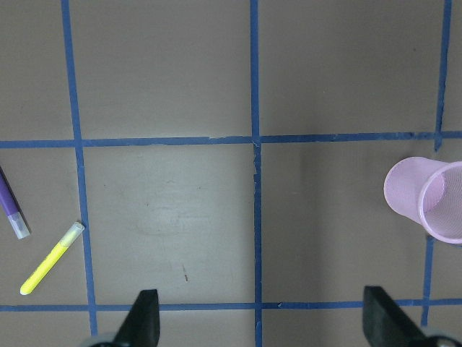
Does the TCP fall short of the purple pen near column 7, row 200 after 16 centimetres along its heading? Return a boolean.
True

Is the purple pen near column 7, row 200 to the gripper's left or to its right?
Left

